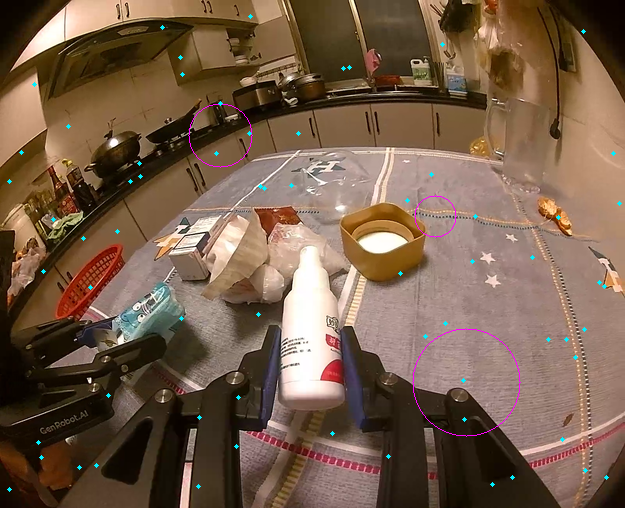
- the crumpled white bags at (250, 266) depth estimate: 16.2 cm
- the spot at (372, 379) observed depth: 7.9 cm
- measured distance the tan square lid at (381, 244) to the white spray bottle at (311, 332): 14.1 cm
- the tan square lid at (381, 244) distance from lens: 21.9 cm
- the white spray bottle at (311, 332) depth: 10.6 cm
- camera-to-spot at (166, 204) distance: 92.8 cm
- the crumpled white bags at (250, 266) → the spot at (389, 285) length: 10.9 cm
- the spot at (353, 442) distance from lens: 10.6 cm
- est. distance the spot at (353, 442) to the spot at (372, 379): 6.2 cm
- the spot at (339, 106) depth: 121.7 cm
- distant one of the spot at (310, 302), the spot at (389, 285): The spot at (389, 285)
